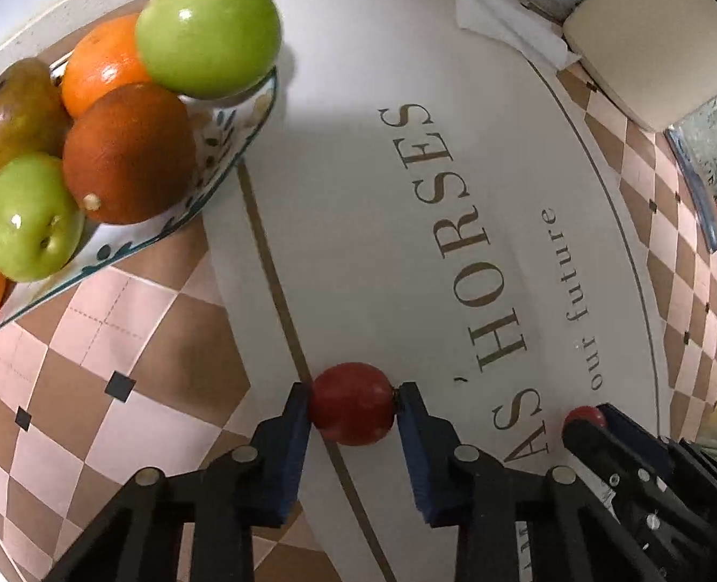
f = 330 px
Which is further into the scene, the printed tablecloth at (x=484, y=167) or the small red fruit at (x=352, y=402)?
The printed tablecloth
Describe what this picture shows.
A gripper with black fingers holds a small round red object above a table with a checked, lettered covering, beside a dish of fruit.
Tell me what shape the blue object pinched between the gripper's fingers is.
It's round, but red, not blue.
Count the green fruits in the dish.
There are two green fruits in the dish.
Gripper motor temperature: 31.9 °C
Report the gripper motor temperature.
The gripper motor temperature is 31.9 °C.
